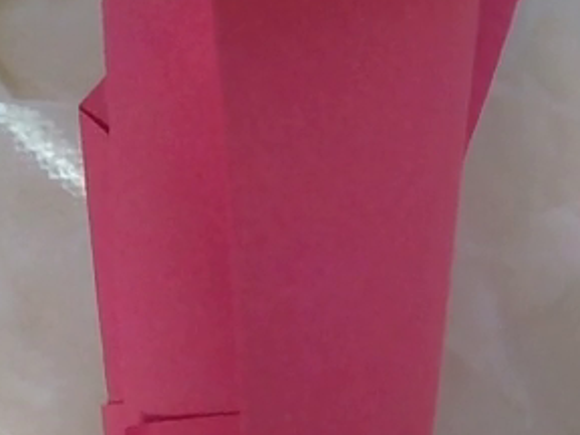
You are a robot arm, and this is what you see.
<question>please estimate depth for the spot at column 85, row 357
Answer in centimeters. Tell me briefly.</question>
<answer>The spot at column 85, row 357 appears at a camera distance of 11.0 cm.</answer>
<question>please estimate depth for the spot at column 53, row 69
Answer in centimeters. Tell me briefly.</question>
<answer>The spot at column 53, row 69 appears at a camera distance of 11.0 cm.</answer>
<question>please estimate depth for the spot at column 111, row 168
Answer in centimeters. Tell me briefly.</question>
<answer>The spot at column 111, row 168 appears at a camera distance of 10.6 cm.</answer>
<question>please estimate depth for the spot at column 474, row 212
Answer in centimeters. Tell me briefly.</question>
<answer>The spot at column 474, row 212 appears at a camera distance of 11.5 cm.</answer>
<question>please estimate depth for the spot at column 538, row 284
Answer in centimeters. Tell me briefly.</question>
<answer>The spot at column 538, row 284 appears at a camera distance of 11.6 cm.</answer>
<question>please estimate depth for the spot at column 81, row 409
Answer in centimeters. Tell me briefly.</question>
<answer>The spot at column 81, row 409 appears at a camera distance of 11.0 cm.</answer>
